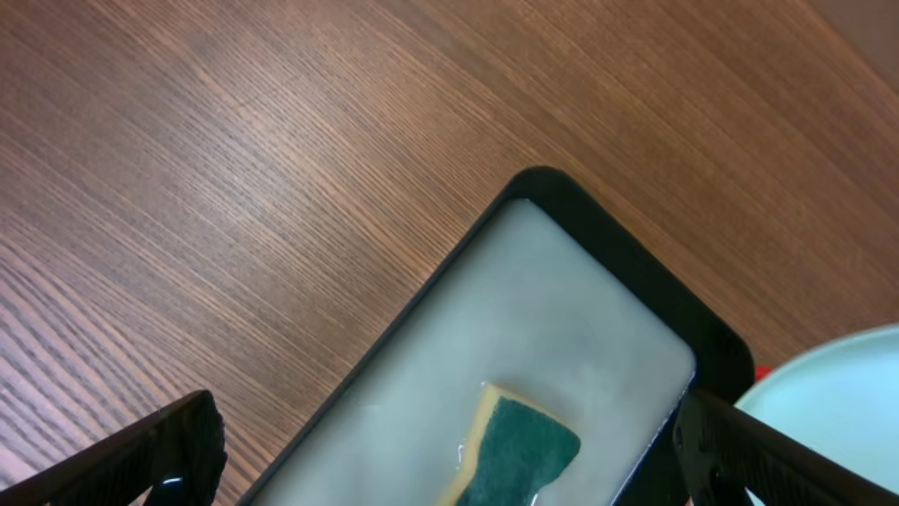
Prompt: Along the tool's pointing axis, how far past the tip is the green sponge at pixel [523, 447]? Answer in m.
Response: Still 0.100 m.

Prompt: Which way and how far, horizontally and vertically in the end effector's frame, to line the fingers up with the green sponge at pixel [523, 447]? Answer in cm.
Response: Move the gripper 3.9 cm right and 12.5 cm down.

